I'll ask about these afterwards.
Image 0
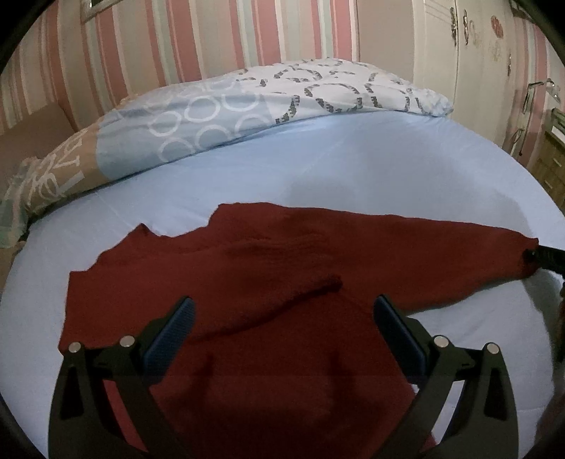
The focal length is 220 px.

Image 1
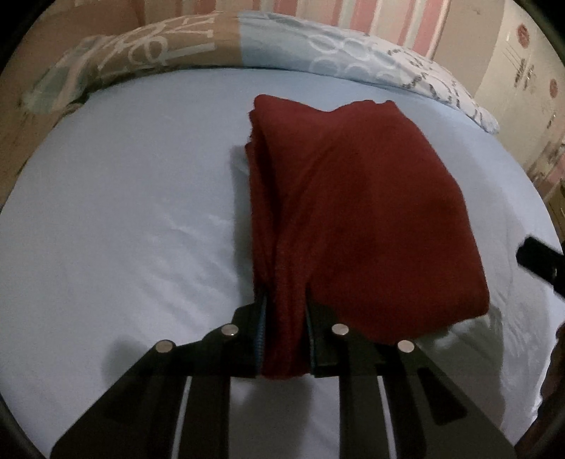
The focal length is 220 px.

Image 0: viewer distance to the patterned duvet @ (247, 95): 46.3 cm
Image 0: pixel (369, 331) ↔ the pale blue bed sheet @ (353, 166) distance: 29.6 cm
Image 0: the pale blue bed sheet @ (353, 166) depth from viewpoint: 37.3 cm
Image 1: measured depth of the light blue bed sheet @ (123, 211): 18.4 cm
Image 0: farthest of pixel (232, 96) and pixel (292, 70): Pixel (292, 70)
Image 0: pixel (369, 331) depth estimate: 17.3 cm
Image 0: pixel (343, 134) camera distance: 46.2 cm
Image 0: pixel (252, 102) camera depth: 46.5 cm
